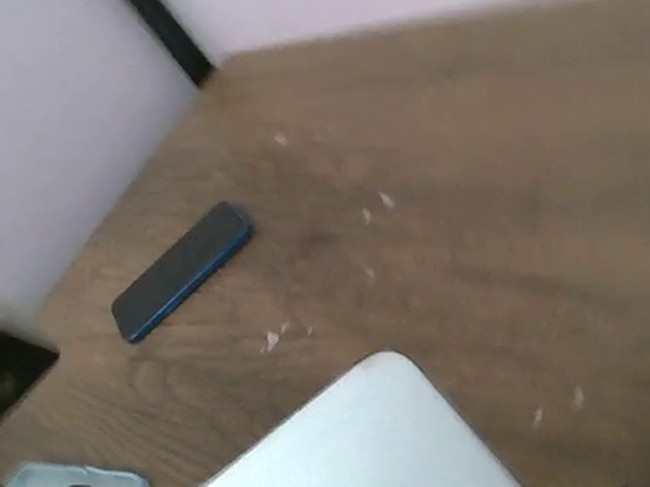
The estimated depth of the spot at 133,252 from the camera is 0.67m.
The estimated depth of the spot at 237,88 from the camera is 0.79m.
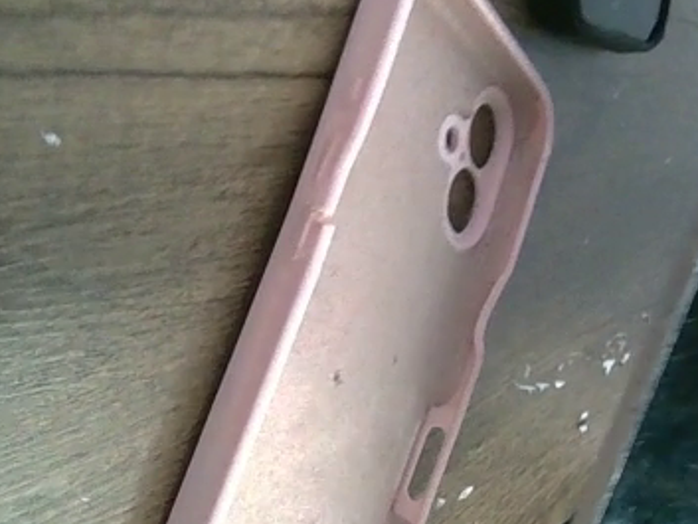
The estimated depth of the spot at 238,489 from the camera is 0.15m.
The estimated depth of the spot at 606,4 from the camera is 0.22m.
